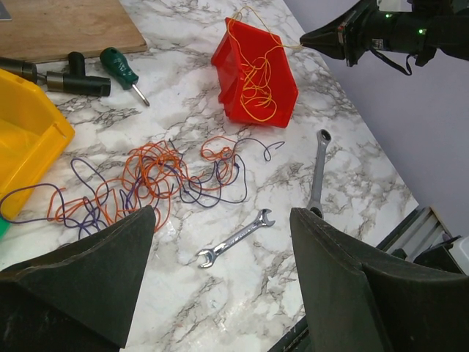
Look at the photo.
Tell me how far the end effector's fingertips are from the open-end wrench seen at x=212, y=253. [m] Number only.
0.253
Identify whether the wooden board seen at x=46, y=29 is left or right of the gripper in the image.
left
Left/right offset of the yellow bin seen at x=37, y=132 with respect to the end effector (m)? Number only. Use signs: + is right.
-0.228
